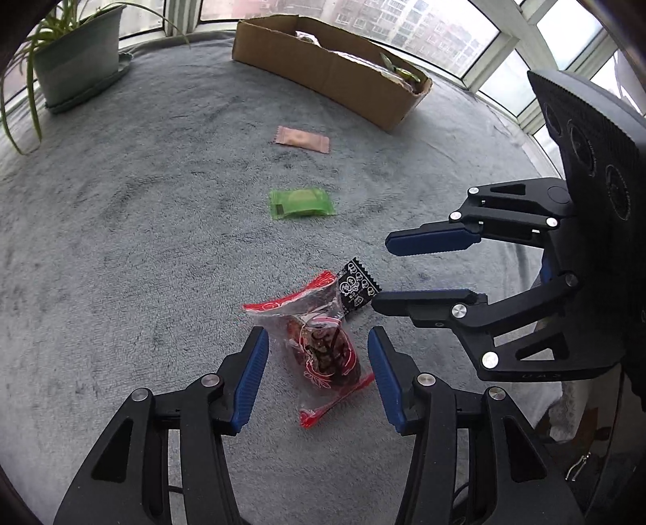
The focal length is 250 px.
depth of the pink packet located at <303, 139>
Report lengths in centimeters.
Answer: 20.2
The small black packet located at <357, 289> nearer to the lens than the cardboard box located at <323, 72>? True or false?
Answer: true
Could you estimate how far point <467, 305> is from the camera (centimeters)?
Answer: 9.7
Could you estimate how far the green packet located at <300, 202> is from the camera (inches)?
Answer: 6.8
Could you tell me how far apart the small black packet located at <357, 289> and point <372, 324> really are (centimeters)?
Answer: 2.6
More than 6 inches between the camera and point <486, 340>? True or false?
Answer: false
